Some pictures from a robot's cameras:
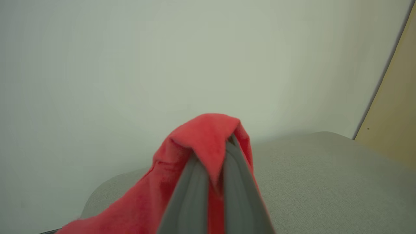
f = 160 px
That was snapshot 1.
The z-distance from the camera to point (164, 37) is 0.393 m.
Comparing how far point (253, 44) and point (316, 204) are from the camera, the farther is point (253, 44).
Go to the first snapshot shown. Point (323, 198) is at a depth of 0.330 m.
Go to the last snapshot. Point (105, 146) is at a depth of 0.491 m.
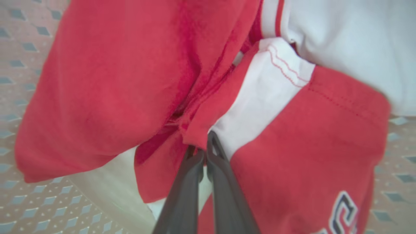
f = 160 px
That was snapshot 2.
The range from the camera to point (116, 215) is 0.164 m.
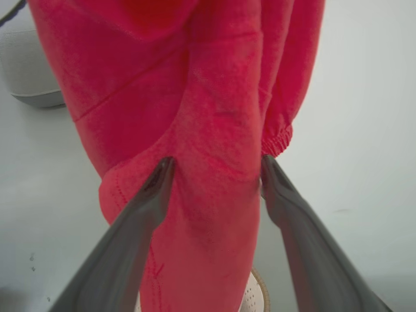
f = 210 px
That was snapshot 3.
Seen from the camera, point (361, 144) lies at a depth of 0.455 m.
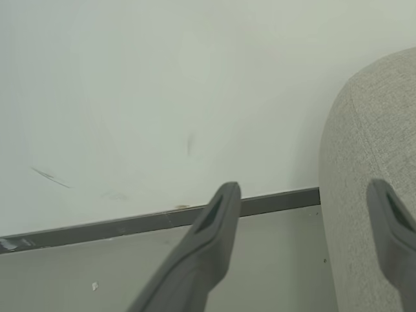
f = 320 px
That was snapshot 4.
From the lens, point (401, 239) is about 0.069 m away.
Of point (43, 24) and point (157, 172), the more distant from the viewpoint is point (157, 172).
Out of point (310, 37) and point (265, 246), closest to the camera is point (310, 37).
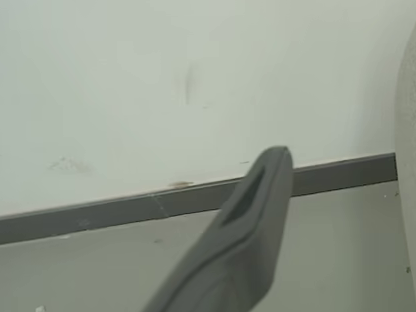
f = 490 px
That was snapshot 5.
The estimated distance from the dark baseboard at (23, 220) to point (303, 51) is 0.441 m.
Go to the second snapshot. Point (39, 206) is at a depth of 0.127 m.
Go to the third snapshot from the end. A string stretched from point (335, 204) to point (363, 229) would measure 0.078 m.
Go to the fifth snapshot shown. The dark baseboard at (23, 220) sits 0.720 m from the camera.
